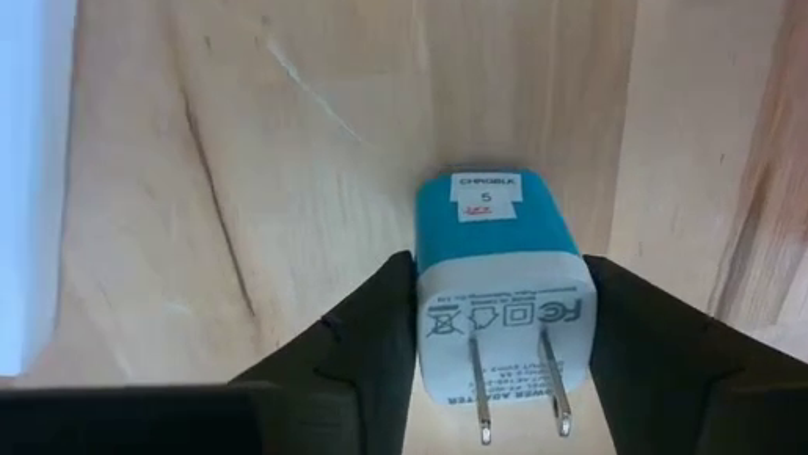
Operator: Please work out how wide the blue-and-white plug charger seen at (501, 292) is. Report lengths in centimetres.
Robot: 3.2
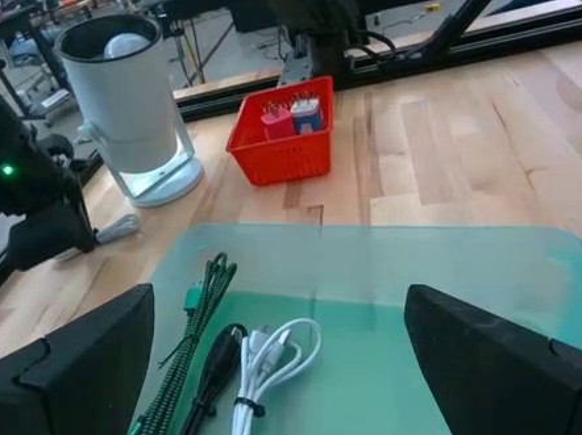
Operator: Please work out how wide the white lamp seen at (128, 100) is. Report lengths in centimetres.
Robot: 10.3
